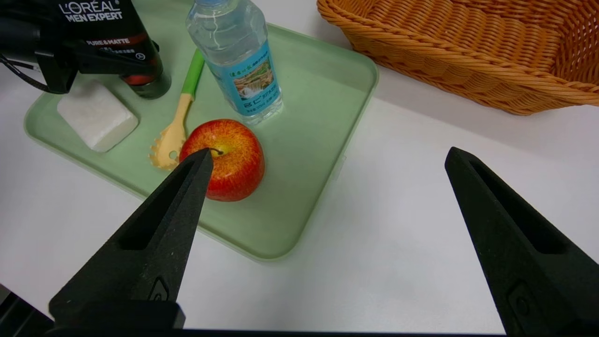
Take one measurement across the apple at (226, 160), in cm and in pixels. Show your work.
Physical size ≈ 8.0 cm
Edges: (199, 125), (251, 193)
Apparent size = sqrt((251 - 199)^2 + (193 - 125)^2) = 86 px
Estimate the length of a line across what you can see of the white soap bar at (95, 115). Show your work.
Physical size ≈ 5.8 cm
Edges: (77, 134), (114, 97)
Apparent size = sqrt((114 - 77)^2 + (134 - 97)^2) = 52 px
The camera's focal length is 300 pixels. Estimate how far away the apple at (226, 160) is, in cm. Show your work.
Depth = focal length * physical size / apparent size = 300 * 8.0 / 86 = 27.9 cm
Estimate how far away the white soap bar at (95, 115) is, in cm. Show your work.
Depth = focal length * physical size / apparent size = 300 * 5.8 / 52 = 33.5 cm
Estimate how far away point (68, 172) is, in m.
0.356
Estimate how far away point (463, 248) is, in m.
0.294
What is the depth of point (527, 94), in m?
0.284
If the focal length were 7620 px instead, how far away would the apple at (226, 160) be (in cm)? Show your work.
Depth = focal length * physical size / apparent size = 7620 * 8.0 / 86 = 708.8 cm
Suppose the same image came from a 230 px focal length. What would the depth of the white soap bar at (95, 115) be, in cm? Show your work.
Depth = focal length * physical size / apparent size = 230 * 5.8 / 52 = 25.7 cm
